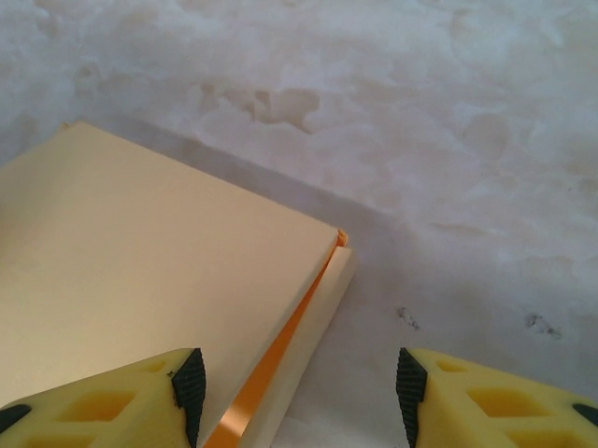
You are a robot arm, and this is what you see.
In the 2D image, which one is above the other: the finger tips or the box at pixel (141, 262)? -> The box at pixel (141, 262) appears above the finger tips in the 2D image.
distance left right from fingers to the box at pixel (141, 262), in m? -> About 0.053 m left.
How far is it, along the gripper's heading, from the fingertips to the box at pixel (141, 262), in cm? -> Still 3.7 cm.
